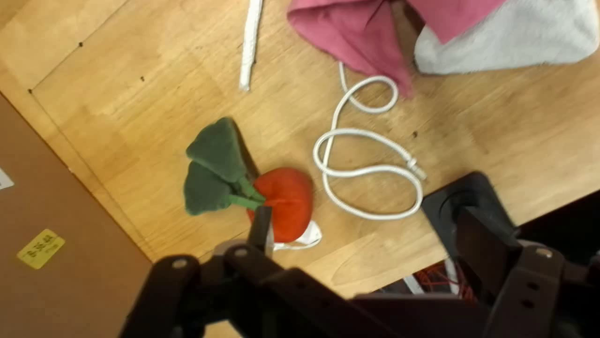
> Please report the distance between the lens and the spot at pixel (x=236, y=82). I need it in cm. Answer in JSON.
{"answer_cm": 40.4}
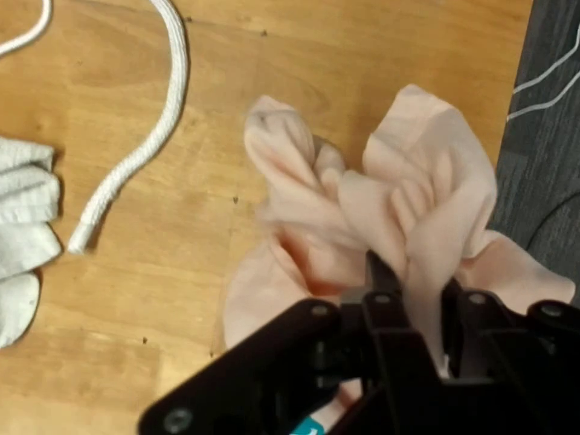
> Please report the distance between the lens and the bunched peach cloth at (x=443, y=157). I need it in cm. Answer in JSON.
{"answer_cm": 16.4}
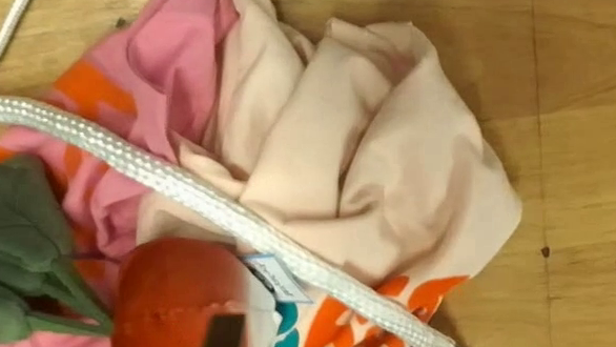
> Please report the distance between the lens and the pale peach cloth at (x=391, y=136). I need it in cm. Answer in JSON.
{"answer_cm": 35.3}
